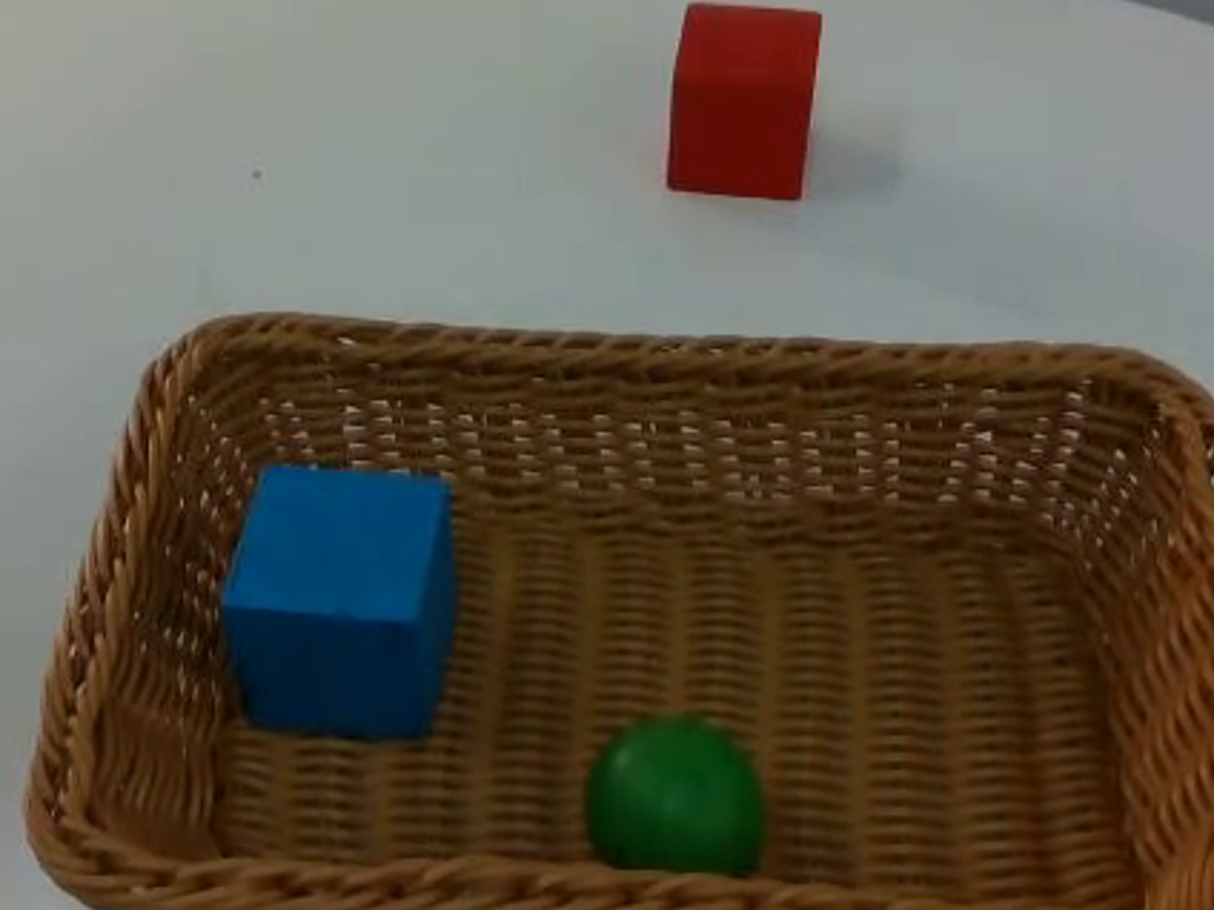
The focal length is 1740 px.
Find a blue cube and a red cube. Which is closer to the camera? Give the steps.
Blue cube: pixel (342, 602), depth ≈ 42.7 cm
Red cube: pixel (748, 95), depth ≈ 61.2 cm
Depths: 42.7 < 61.2
Closer: blue cube
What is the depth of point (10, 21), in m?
0.736
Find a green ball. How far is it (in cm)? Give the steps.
Position in the image: (671, 794)
Edges: (591, 787), (762, 800)
Span in the image = sqrt((762 - 591)^2 + (800 - 787)^2) = 171 px
True span ≈ 4.1 cm
Distance = focal length * true span / span in the image = 1740 * 4.1 / 171 = 41.7 cm
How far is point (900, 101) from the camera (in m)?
0.683
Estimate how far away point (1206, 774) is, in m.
0.419
